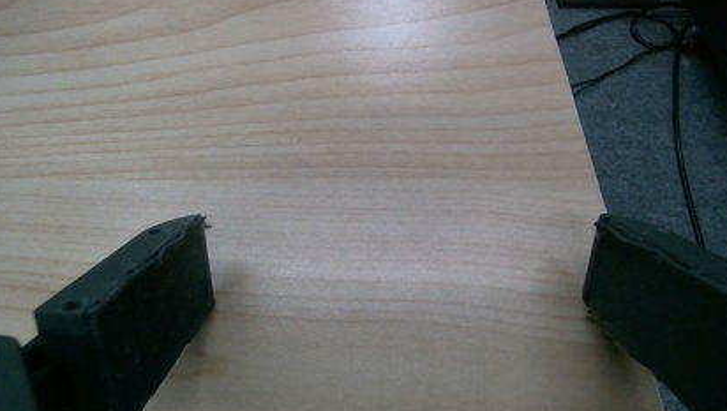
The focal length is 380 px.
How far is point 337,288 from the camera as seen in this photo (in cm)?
9.7

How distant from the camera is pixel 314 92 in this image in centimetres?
12.7

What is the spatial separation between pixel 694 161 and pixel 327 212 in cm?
119.1

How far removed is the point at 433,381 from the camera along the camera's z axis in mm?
87

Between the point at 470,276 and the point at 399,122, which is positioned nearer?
the point at 470,276

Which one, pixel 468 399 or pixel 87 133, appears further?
pixel 87 133

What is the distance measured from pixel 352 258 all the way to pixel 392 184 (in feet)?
0.082

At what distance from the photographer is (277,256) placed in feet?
0.331

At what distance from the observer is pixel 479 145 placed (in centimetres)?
11.7

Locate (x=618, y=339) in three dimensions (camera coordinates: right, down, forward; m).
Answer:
(0.051, 0.027, 0.076)

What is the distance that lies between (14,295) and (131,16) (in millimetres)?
106

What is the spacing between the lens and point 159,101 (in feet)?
0.411

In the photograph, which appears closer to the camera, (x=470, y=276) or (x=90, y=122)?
(x=470, y=276)

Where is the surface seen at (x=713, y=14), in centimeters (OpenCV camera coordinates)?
(100.2, -54.6, 109.0)

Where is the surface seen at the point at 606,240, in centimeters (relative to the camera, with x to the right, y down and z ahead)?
(4.8, 0.7, 7.5)

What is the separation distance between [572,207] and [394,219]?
0.165ft

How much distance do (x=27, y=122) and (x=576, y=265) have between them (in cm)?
17.0

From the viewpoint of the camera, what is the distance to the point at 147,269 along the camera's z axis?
6.4 cm

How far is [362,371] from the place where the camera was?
8.9 cm

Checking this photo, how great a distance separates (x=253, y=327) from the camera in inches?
3.66

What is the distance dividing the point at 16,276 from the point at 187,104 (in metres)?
0.066
